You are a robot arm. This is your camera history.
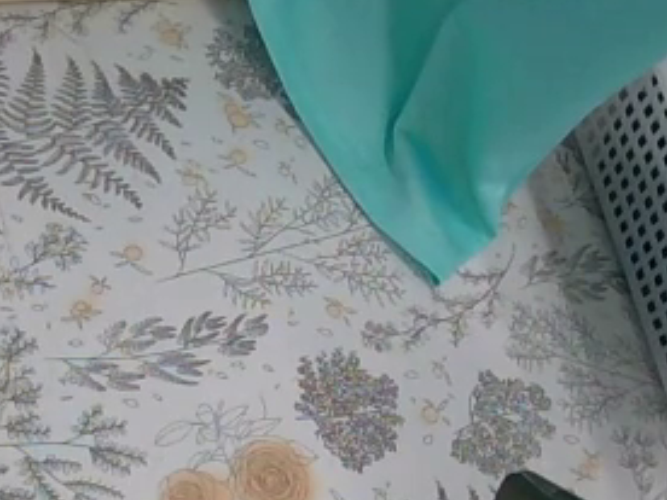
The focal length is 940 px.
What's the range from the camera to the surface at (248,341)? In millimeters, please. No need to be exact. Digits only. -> 456
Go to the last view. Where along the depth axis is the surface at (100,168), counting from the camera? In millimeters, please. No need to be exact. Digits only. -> 466
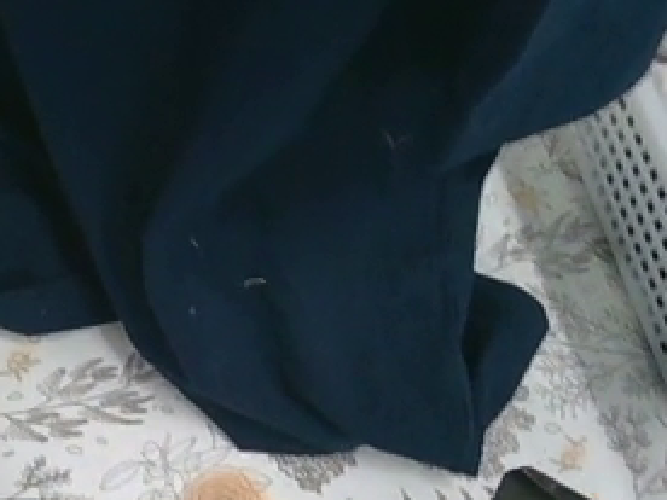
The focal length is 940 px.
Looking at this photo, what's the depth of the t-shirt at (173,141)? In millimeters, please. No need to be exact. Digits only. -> 340
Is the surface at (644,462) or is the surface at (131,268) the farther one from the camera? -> surface at (644,462)
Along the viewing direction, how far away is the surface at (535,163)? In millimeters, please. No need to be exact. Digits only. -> 574
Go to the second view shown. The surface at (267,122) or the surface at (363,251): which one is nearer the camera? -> surface at (267,122)
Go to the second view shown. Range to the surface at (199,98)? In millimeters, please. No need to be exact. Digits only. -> 322
